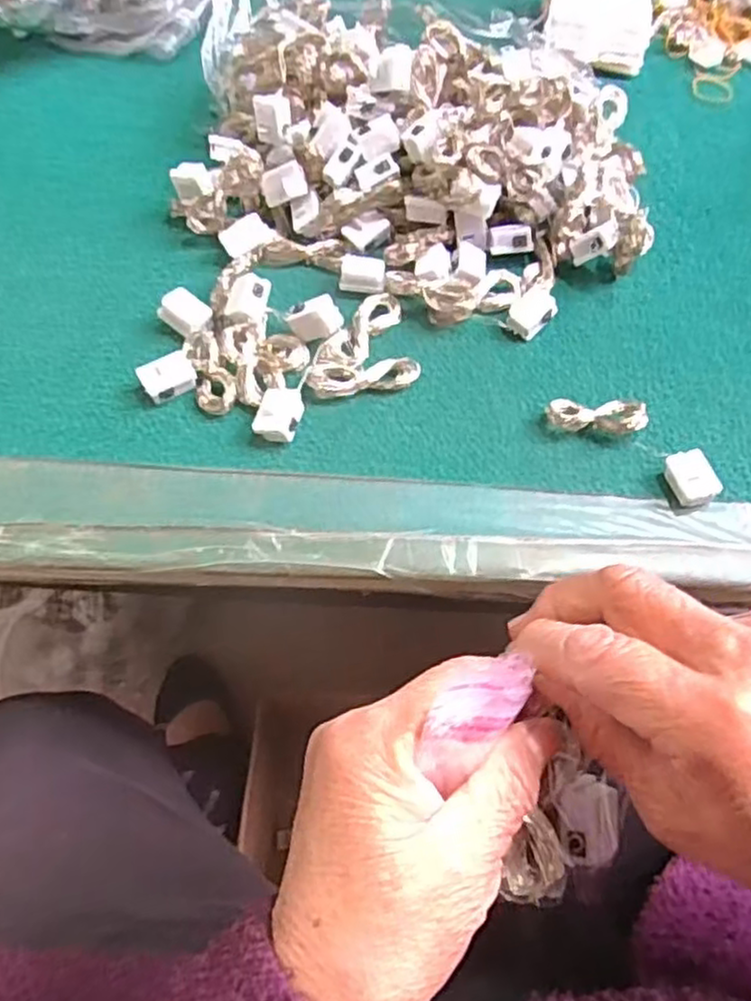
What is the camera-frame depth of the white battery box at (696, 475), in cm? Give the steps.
Edge pixels: (680, 451), (702, 506)
True span across the line of sight: about 3.1 cm
Span in the image = sqrt((702 - 680)^2 + (506 - 451)^2) = 59 px
Focal length: about 720 px
Distance from the camera = focal length * true span / span in the image = 720 * 3.1 / 59 = 37.8 cm
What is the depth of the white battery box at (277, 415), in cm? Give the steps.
Edge pixels: (290, 388), (268, 443)
True span across the line of sight: about 3.2 cm
Span in the image = sqrt((290 - 268)^2 + (443 - 388)^2) = 59 px
Distance from the camera = focal length * true span / span in the image = 720 * 3.2 / 59 = 39.1 cm
